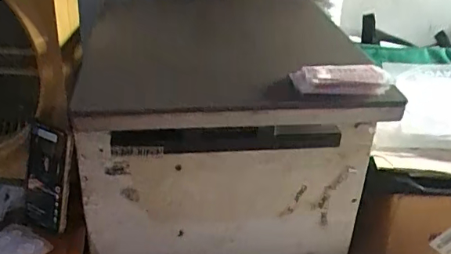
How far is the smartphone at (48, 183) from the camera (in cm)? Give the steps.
Opposite edges: (51, 127), (43, 227)
Real span parallel to the image plane ≈ 15.2 cm
Span in pixels = √((51 - 43)² + (227 - 127)²) = 100 px
Focal length ≈ 480 px
Distance from the camera = focal length · real span / span in pixels = 480 · 15.2 / 100 = 73.0 cm
